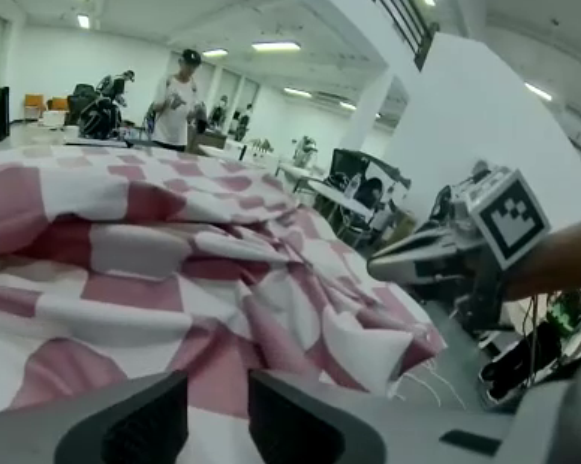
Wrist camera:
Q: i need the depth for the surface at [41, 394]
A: 0.060m.
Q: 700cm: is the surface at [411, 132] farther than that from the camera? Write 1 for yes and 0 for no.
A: 0
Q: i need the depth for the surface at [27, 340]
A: 0.076m.
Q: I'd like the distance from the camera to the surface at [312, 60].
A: 4.146m.
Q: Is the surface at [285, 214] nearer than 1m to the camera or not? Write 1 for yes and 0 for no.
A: 1
